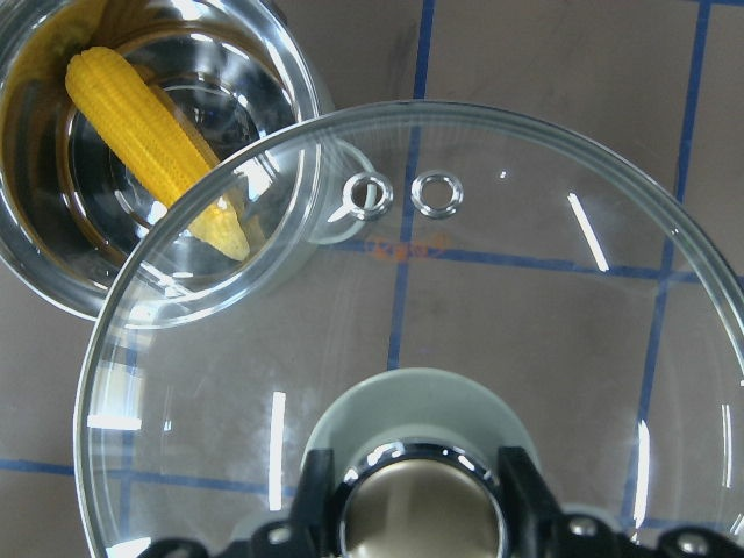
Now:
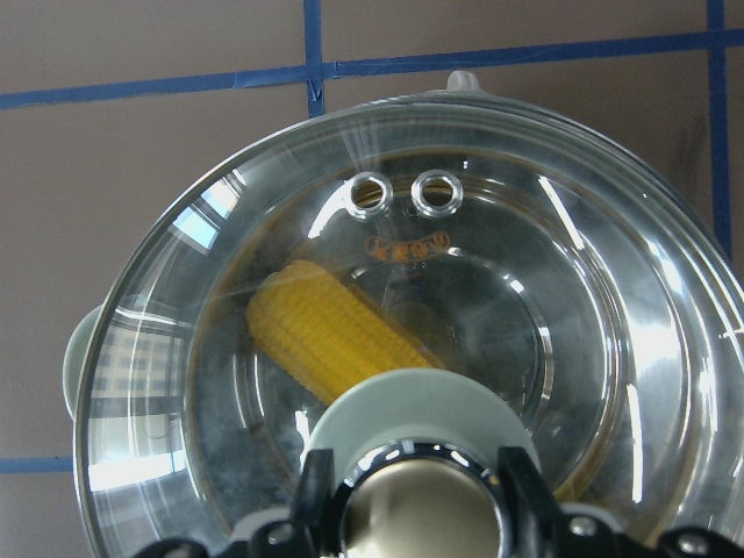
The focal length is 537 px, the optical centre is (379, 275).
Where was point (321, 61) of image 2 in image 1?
out of view
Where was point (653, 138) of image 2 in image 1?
[378, 33]
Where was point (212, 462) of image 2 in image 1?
[13, 170]
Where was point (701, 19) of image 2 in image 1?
out of view
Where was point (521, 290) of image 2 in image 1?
[245, 107]
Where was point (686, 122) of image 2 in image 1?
[402, 25]
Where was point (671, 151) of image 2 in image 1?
[389, 44]
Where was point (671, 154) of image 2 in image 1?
[388, 45]
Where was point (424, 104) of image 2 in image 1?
out of view
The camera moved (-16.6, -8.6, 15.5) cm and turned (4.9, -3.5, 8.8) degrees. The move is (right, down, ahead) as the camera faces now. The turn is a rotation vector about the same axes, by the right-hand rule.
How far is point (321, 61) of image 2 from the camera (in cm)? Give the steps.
In image 1: out of view, so can't triangulate
Estimated depth ≈ 33.1 cm
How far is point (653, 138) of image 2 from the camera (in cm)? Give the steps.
In image 1: (378, 33)
Lens distortion: small
Corrected for the turn = (378, 33) rotated by (-4.9, 3.5, -8.8) degrees = (378, 87)
Parallax in x = 378 − 653 = -275 px
Pixels from centre = 378 − 379 = -1 px
Depth = (focal length × move right − pixels from centre × move ahead) / parallax = (537 × (-16.6) − (-1) × 15.5) / (-275) = (-8914.2 − (-15.5)) / (-275) = -8898.7 / (-275) = 32.4 cm
